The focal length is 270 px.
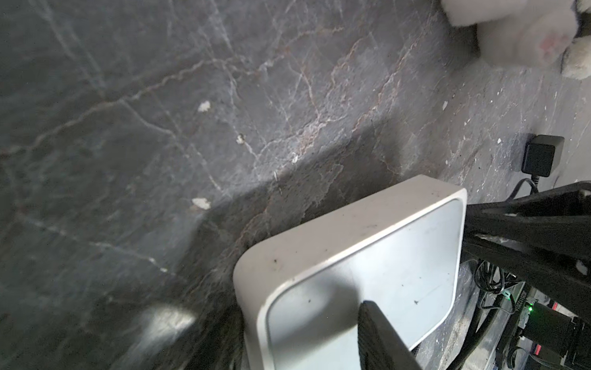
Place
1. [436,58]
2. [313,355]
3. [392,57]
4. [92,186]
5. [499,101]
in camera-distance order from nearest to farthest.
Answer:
[92,186]
[313,355]
[392,57]
[436,58]
[499,101]

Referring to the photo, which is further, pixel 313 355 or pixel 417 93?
pixel 417 93

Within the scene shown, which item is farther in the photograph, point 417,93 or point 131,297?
point 417,93

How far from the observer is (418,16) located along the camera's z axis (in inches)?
4.90

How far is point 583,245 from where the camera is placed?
109mm

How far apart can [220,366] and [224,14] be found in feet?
0.289

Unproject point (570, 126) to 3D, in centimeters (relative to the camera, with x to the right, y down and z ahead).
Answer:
(50.0, -10.0, 46.6)

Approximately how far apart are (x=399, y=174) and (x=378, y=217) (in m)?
0.055

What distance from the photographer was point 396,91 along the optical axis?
0.418 ft

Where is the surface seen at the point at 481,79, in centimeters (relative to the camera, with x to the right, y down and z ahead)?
(13.5, -7.2, 18.5)

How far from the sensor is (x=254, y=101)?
3.30 inches

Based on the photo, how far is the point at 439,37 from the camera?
0.140m

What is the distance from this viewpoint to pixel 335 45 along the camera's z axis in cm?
9.8

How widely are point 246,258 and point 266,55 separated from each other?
0.062m

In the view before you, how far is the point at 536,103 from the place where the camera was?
0.293 metres

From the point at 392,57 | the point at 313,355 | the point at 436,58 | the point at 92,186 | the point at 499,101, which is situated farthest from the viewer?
the point at 499,101

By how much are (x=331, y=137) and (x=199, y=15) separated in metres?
0.061

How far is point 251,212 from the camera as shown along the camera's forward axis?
0.093 m

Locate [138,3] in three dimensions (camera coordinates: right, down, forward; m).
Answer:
(-0.036, -0.039, 0.060)

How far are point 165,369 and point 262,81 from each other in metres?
0.090

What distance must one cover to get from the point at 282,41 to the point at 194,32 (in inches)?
1.10

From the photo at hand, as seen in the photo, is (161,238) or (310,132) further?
(310,132)

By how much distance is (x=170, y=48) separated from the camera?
0.218 ft
